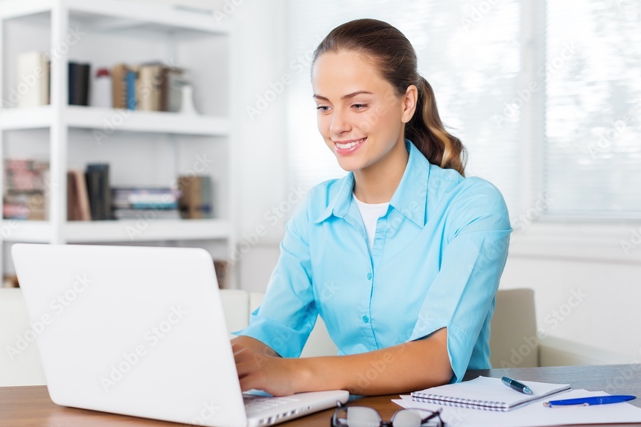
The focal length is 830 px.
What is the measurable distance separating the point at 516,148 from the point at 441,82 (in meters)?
0.52

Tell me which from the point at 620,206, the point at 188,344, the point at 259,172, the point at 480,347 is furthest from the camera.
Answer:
the point at 259,172

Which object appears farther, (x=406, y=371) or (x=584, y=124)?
(x=584, y=124)

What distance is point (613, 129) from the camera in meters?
3.12

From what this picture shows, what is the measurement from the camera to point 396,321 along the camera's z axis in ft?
5.40

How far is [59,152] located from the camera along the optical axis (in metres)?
3.47

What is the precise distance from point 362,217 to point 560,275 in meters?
1.66

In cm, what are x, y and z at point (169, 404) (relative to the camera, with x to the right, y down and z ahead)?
(-20, 25, 108)

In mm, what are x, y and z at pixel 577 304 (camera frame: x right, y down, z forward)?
(981, 348, 3138)

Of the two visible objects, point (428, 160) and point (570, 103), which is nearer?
point (428, 160)

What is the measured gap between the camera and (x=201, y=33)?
4.25m

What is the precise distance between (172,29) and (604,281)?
249 cm

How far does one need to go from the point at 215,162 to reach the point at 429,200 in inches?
106

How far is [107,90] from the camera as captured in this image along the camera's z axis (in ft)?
12.3

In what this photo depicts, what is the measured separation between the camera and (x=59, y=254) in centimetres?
110

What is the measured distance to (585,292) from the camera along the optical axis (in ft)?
10.2

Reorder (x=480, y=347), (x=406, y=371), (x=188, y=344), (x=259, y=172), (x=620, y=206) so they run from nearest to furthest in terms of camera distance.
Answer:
(x=188, y=344) → (x=406, y=371) → (x=480, y=347) → (x=620, y=206) → (x=259, y=172)

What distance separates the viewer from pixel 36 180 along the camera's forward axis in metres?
3.57

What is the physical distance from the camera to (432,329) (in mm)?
1387

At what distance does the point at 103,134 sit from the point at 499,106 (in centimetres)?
192

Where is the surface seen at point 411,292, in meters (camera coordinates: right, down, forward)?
(0.18, 0.16, 1.64)

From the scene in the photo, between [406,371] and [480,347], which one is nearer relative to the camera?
[406,371]

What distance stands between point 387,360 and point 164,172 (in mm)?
3290
